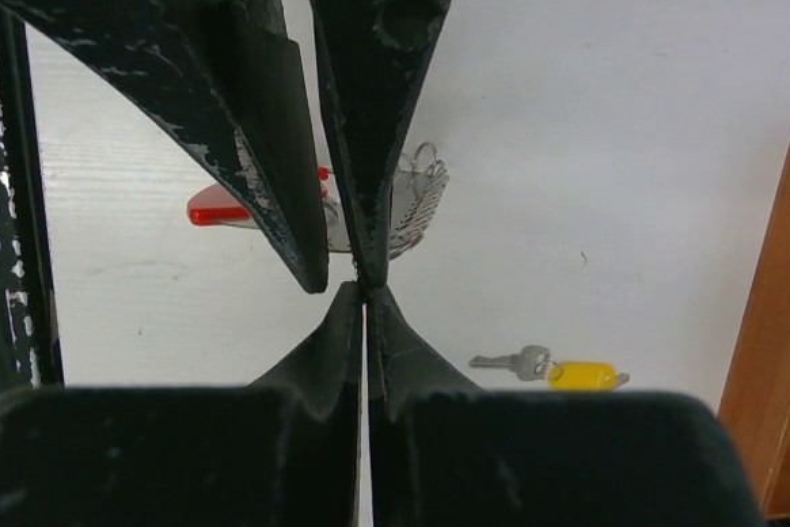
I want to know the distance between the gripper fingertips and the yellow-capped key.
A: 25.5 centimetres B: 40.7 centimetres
A

